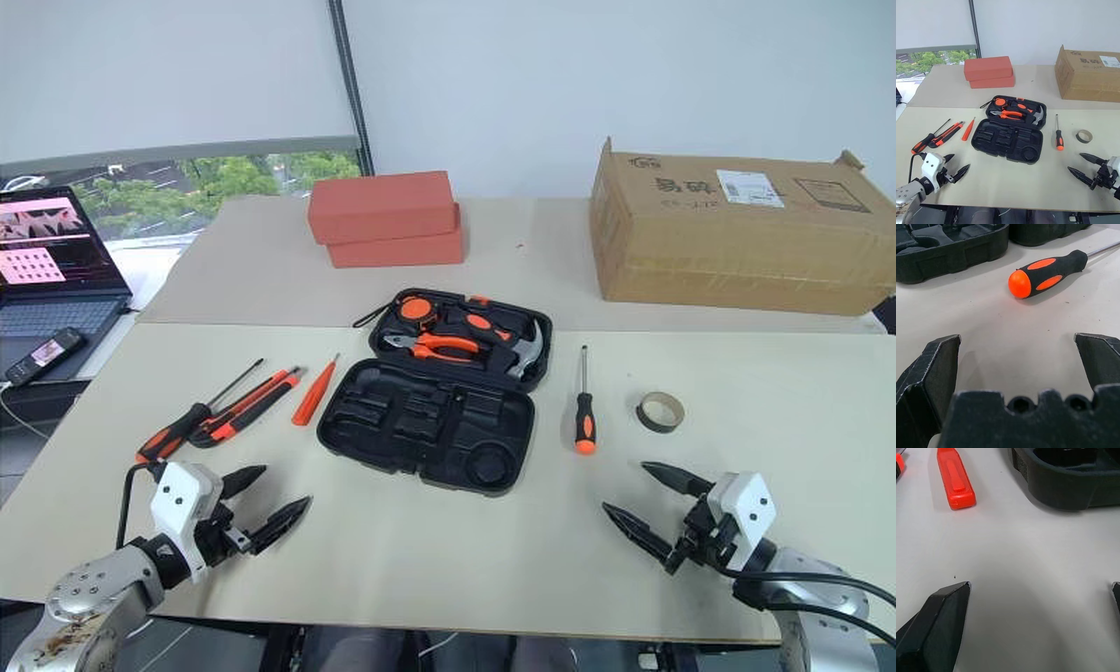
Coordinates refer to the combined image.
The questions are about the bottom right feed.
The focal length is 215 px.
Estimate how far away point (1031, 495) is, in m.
0.15
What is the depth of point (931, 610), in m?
0.07
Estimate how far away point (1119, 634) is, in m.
0.09
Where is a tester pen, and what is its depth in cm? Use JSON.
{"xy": [955, 480], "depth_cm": 14.0}
